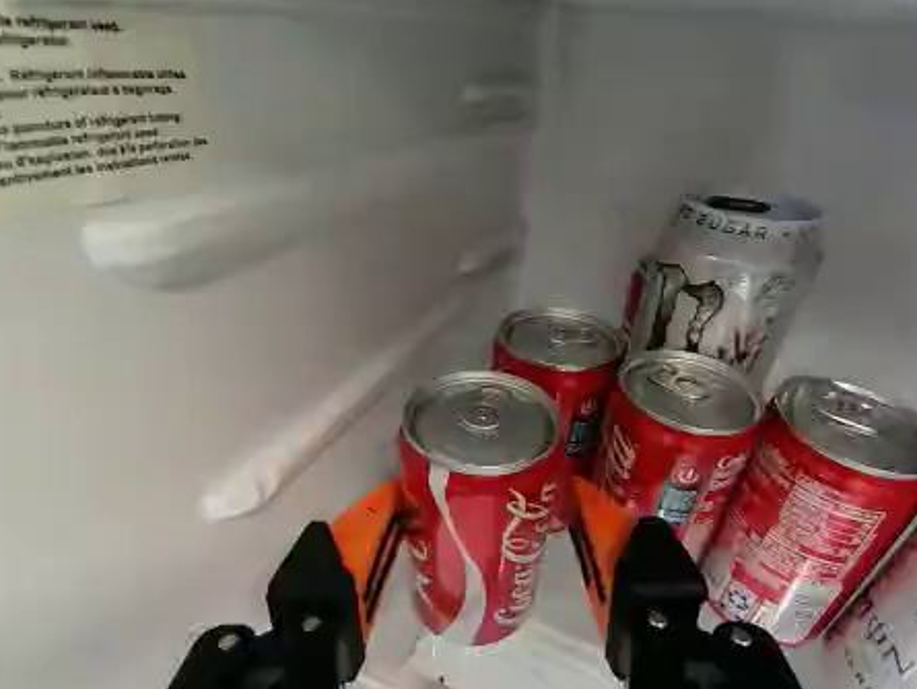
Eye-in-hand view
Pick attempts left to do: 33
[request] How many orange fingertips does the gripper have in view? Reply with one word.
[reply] Two
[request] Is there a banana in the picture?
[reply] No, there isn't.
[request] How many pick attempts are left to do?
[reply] There are 33 pick attempts left to do.
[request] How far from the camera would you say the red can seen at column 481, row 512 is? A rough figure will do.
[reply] About 0.16 meters
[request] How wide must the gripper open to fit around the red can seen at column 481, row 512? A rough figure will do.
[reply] About 0.05 meters
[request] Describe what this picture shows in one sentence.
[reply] A gripper with black and orange fingers is around a red Coca-Cola can inside a white refrigerator, with more drink cans nearby.
